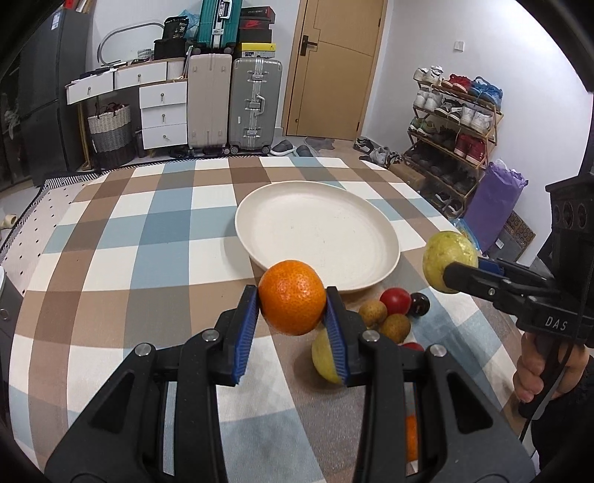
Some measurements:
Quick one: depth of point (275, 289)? 105 mm.
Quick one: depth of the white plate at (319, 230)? 291 mm.
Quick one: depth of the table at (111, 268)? 194 mm.
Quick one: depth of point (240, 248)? 252 mm.
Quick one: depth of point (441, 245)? 145 mm.
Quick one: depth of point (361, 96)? 2067 mm.
